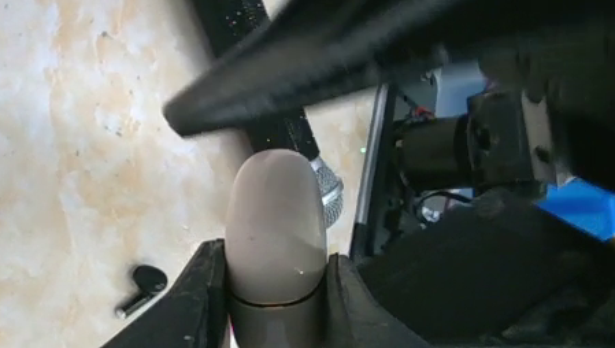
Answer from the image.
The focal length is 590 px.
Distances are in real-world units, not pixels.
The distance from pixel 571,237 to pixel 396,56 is 82 mm.
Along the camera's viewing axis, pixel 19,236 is 262 mm out.
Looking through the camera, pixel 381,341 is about 87 mm away.
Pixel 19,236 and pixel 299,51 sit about 203 mm from each other.
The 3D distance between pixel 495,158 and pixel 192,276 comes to 364 mm.
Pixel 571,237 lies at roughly 154 mm from the camera.
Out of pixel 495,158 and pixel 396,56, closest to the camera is pixel 396,56.
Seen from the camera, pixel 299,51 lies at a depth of 115 mm.
